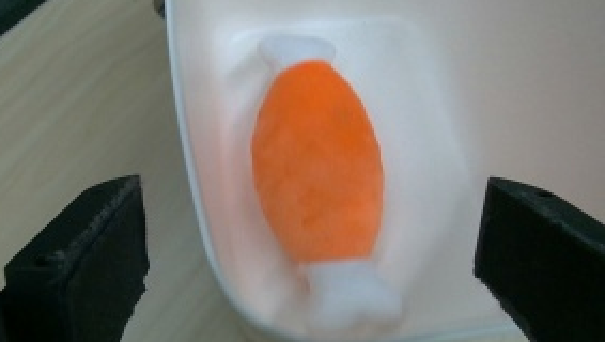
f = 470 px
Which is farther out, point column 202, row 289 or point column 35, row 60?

Ranking point column 202, row 289 and point column 35, row 60 by depth, the farther comes out as point column 35, row 60.

